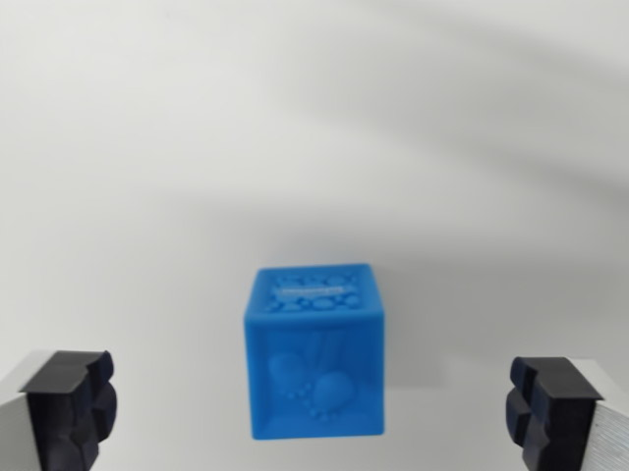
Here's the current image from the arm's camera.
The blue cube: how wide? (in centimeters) Close to 5.0 cm.
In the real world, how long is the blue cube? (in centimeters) Somewhere around 7.1 cm.
